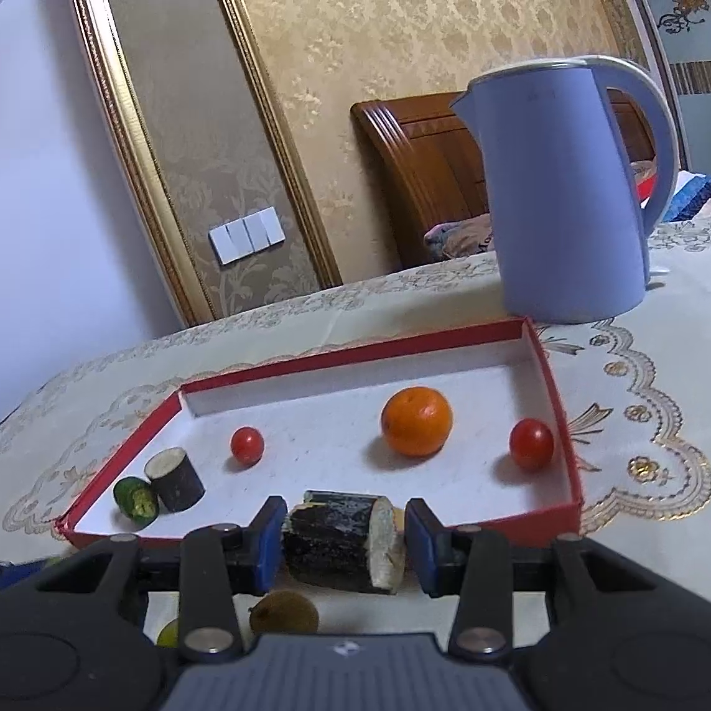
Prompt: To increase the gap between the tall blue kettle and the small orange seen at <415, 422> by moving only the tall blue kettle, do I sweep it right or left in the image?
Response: right

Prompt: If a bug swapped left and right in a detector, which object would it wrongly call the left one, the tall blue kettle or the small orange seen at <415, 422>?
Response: the tall blue kettle

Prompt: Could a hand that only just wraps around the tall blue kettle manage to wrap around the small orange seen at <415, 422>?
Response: yes

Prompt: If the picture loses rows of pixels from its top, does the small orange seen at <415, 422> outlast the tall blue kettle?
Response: yes

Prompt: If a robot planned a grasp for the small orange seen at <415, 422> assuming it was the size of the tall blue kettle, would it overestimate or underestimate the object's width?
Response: overestimate

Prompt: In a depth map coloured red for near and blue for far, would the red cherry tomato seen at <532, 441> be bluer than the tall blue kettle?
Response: no

